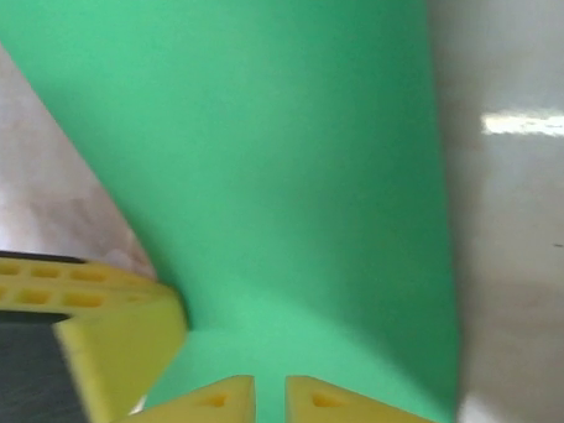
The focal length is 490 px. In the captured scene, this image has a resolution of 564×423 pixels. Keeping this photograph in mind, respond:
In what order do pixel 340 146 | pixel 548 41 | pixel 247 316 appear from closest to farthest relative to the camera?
pixel 548 41 < pixel 340 146 < pixel 247 316

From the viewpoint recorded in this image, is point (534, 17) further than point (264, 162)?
No

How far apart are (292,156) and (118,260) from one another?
0.087m

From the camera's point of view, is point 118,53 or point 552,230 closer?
point 552,230

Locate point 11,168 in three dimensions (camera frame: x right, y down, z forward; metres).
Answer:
(-0.116, -0.018, 0.204)

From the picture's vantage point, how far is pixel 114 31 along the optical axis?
0.439ft

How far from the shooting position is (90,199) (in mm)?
167

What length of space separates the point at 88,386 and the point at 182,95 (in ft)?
0.242

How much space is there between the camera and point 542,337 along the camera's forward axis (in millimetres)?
84

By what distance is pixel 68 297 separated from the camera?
12.7cm

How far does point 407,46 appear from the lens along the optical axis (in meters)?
0.086

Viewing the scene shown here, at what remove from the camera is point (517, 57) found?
78mm

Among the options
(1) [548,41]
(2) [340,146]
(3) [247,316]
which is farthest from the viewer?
(3) [247,316]

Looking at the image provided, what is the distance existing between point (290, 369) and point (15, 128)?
15.0cm

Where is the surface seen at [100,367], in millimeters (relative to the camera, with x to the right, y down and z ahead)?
(-42, 36, 111)

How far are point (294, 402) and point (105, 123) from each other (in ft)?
0.358

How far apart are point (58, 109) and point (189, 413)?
12.6cm

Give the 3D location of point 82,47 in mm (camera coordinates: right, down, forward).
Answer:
(-60, -49, 144)

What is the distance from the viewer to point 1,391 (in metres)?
0.104

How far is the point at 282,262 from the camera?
0.380 feet

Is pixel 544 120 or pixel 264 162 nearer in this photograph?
pixel 544 120

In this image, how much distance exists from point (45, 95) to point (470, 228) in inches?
5.67

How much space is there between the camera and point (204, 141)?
0.404 ft
